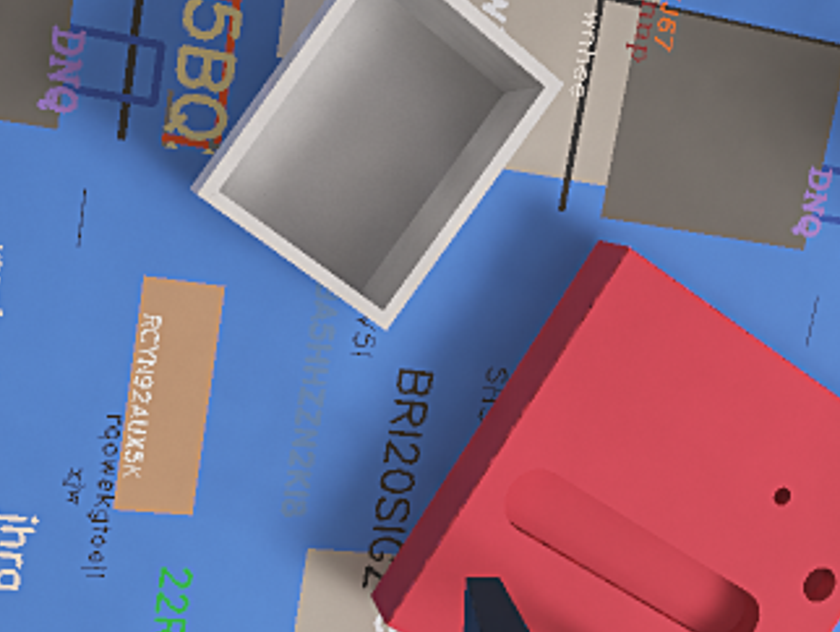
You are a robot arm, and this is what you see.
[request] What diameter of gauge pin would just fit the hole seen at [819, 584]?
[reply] 1.1 cm
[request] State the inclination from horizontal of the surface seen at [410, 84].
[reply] 0°
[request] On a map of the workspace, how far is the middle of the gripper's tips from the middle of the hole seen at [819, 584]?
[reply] 19.6 cm
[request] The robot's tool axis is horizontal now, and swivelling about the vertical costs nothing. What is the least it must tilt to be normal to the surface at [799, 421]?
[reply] 90°
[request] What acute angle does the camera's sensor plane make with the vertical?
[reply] 71°
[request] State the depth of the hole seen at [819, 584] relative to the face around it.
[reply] 0.5 cm
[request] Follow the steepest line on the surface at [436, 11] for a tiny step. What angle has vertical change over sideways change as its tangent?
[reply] 89°
